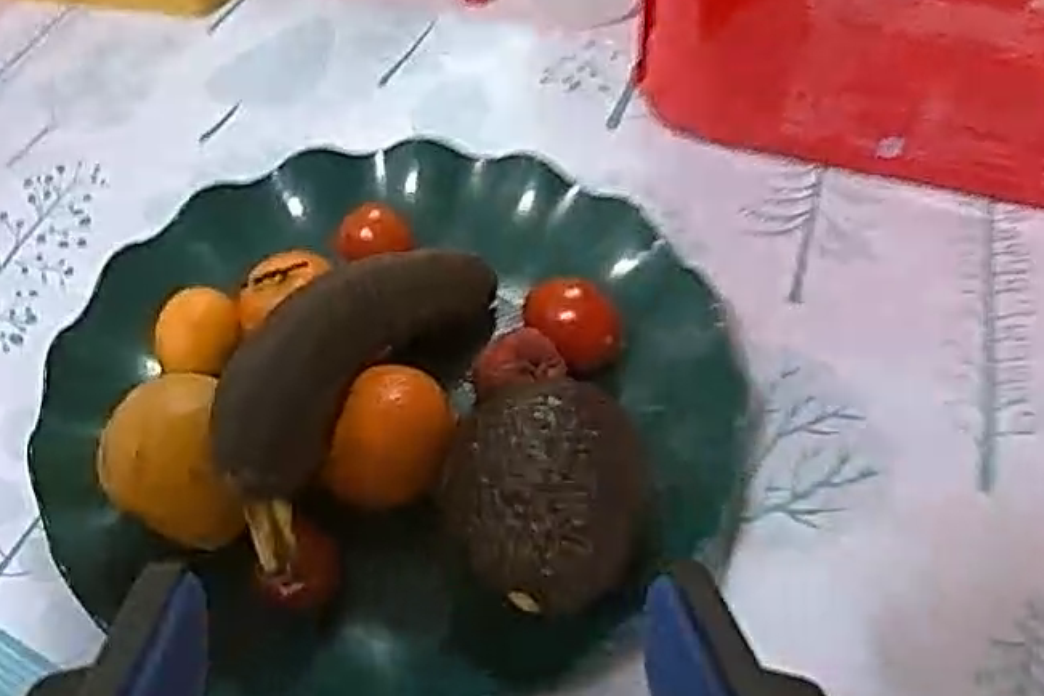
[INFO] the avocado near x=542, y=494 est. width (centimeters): 6
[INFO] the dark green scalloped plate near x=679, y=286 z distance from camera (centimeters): 34
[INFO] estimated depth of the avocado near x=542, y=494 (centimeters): 25
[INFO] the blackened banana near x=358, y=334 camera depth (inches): 12
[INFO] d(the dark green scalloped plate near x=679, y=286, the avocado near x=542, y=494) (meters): 0.12
